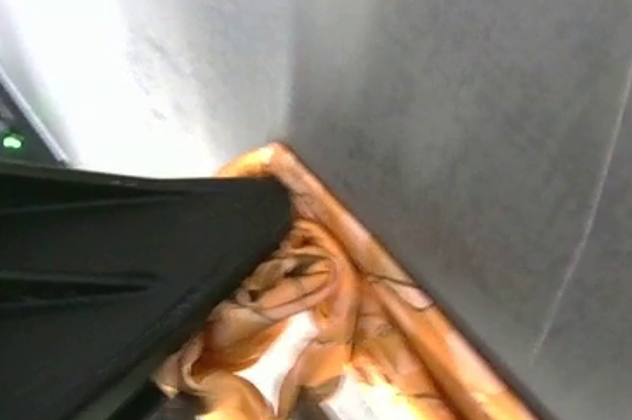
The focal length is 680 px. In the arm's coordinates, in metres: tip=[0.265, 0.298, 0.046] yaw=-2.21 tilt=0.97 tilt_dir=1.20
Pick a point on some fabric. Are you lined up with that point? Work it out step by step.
Fabric: pixel (382, 334)
Where the gripper would land if lowered straight down: (357, 323)
Error right in the picture ≈ 0.010 m
Error up in the picture ≈ 0.017 m
Picture right, in the arm's axes = (cos(yaw), sin(yaw)) = (cos(-2.21), sin(-2.21)) = (-0.597, -0.803)
Picture up, in the arm's axes = (-sin(yaw), cos(yaw)) = (0.803, -0.597)
Move = error right × picture right + error up × picture up = 0.010 × (-0.597, -0.803) + 0.017 × (0.803, -0.597) = (0.008, -0.018) m
Target = tip + move = (0.265, 0.298) + (0.008, -0.018) = (0.273, 0.280) m
Length of the move = √(0.008² + (-0.018)²) = 0.01970 m
Lined up (within 0.02 m)? 0.01970 < 0.02, so yes
